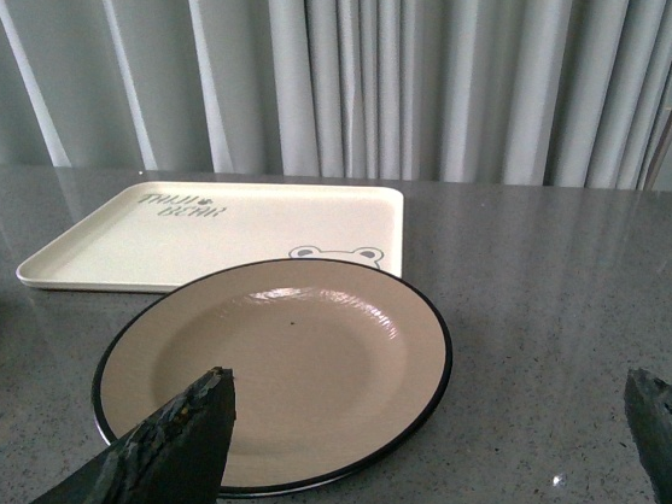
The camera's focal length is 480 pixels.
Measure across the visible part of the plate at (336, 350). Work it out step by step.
Physical span ≈ 20.8 cm
Edges: (93, 399), (450, 355)
Apparent span = sqrt((450 - 93)^2 + (399 - 355)^2) = 360 px
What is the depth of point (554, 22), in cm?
58.5
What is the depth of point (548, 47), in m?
0.601
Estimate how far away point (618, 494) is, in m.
0.270
